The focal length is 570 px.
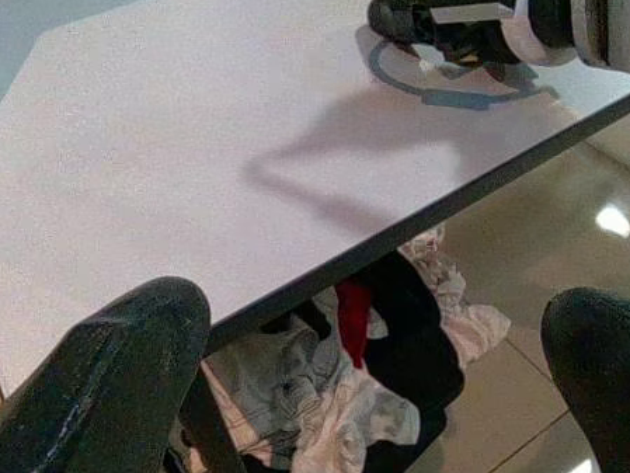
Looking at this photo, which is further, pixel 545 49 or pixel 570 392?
pixel 545 49

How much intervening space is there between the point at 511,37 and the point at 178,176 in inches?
6.69

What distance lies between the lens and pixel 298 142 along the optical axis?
0.924ft

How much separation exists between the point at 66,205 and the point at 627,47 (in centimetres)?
24.9

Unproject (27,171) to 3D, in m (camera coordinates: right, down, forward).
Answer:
(-0.139, -0.031, 0.282)

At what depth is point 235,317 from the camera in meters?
0.218

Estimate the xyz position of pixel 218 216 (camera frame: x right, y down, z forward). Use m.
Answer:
(-0.042, -0.008, 0.252)

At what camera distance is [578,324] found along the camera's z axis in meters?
0.090

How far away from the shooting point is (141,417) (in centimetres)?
7.5

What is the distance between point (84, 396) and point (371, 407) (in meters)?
0.685

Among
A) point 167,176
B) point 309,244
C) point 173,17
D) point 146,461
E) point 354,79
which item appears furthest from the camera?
point 173,17

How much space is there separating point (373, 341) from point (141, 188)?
0.617m

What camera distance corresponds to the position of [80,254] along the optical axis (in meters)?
0.242

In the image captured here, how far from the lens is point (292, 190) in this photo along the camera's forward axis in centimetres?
26.0

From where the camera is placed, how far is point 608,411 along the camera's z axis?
3.17 inches

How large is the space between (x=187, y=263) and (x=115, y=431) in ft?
0.557

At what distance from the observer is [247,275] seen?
22.8 cm

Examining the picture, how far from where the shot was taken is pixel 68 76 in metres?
0.341

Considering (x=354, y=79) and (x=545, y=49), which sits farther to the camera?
(x=354, y=79)

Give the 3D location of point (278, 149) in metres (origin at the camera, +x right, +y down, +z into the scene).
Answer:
(-0.017, -0.042, 0.279)

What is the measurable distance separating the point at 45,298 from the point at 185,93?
14.2 cm

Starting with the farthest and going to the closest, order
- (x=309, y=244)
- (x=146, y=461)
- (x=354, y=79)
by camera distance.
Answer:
(x=354, y=79) → (x=309, y=244) → (x=146, y=461)

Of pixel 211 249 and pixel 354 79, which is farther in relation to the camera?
pixel 354 79
